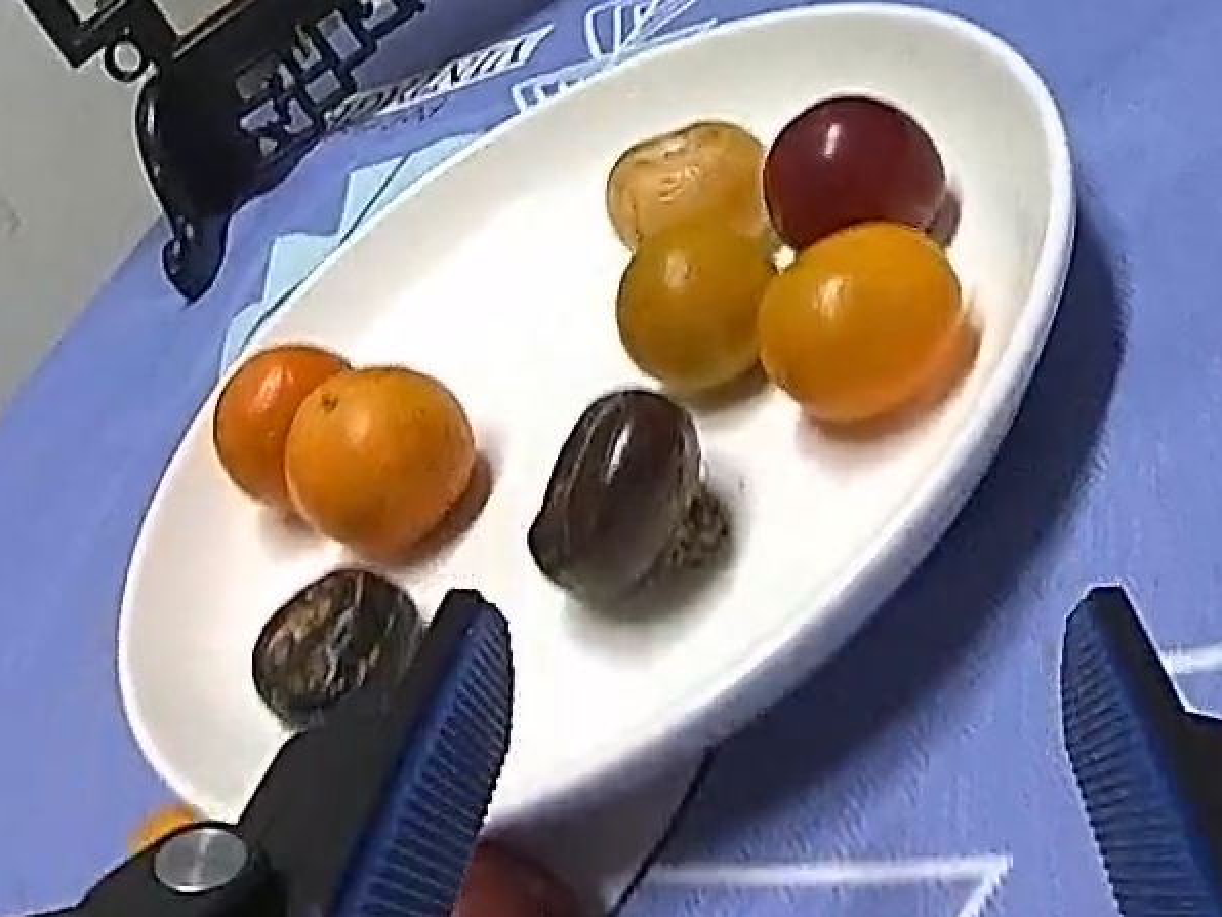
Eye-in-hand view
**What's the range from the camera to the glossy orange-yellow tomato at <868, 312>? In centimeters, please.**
23.7 cm

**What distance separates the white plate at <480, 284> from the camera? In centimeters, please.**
37.8 cm

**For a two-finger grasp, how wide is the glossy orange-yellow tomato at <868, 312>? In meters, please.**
0.041 m

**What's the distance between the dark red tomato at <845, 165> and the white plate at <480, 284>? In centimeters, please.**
15.1 cm

